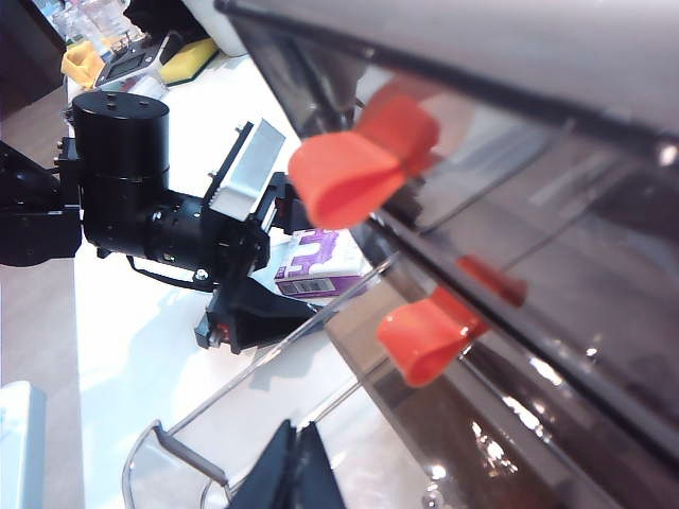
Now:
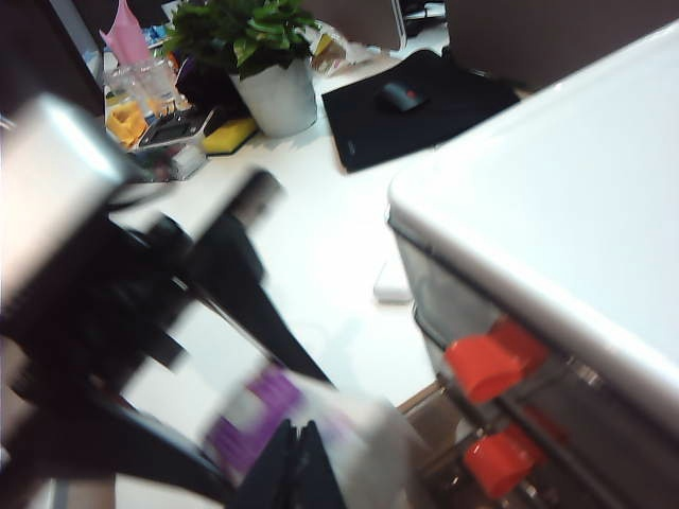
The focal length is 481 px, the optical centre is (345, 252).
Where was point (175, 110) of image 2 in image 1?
[129, 42]
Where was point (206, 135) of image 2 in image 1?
[163, 63]
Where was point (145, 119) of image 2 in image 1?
[101, 57]
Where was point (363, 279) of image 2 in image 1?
hidden
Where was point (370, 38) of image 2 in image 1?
out of view
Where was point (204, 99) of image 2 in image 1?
[155, 23]
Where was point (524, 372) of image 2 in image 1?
[407, 170]
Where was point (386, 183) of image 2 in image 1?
hidden
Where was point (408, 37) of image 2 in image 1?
out of view
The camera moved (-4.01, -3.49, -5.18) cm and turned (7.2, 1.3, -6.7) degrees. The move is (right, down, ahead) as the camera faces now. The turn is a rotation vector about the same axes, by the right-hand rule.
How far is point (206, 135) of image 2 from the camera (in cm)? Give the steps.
In image 1: (163, 63)
Lens distortion: small
With the camera's turn undone = (163, 63) rotated by (-7.2, -1.3, 6.7) degrees = (178, 109)
Shift in x = 178 - 206 = -28 px
Pixels from centre = 178 - 345 = -167 px
Depth = (focal length * move right - pixels from centre * move ahead) / shift = (481 * (-4.01) - (-167) * (-5.18)) / (-28) = (-1928.81 - 865.06) / (-28) = -2793.87 / (-28) = 99.8 cm
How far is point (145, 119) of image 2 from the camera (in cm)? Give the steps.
In image 1: (101, 57)
Lens distortion: small
With the camera's turn undone = (101, 57) rotated by (-7.2, -1.3, 6.7) degrees = (119, 96)
Shift in x = 119 - 145 = -26 px
Pixels from centre = 119 - 345 = -226 px
Depth = (focal length * move right - pixels from centre * move ahead) / shift = (481 * (-4.01) - (-226) * (-5.18)) / (-26) = (-1928.81 - 1170.68) / (-26) = -3099.49 / (-26) = 119.2 cm
